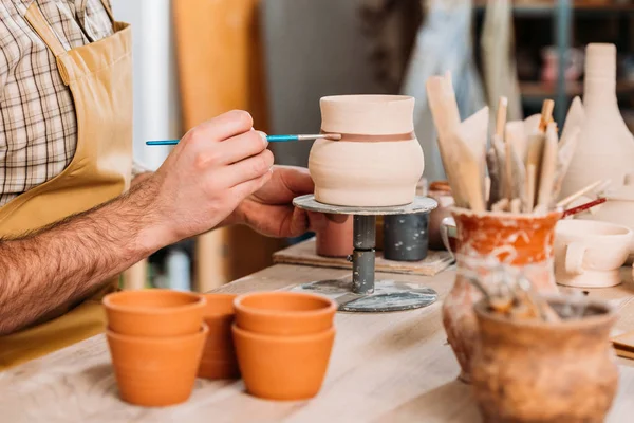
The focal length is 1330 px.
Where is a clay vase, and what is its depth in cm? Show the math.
Location: (493, 249)
Edge pixels: (449, 342), (527, 215)
Size in pixels = √((527 - 449)² + (342 - 215)²) = 149 px
Real size ≈ 13.5 cm
Distance = focal length · real size / size in pixels = 1330 · 13.5 / 149 = 120.5 cm
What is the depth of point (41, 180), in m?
1.602
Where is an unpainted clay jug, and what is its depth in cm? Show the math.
Location: (367, 151)
Edge pixels: (353, 205), (381, 95)
Size in pixels = √((381 - 353)² + (205 - 95)²) = 114 px
Real size ≈ 12.5 cm
Distance = focal length · real size / size in pixels = 1330 · 12.5 / 114 = 145.8 cm
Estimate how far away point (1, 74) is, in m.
1.558
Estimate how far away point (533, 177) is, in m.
1.194
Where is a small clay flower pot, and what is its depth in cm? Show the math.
Location: (283, 363)
Edge pixels: (238, 362), (327, 364)
Size in pixels = √((327 - 238)² + (364 - 362)²) = 89 px
Real size ≈ 7.8 cm
Distance = focal length · real size / size in pixels = 1330 · 7.8 / 89 = 116.6 cm
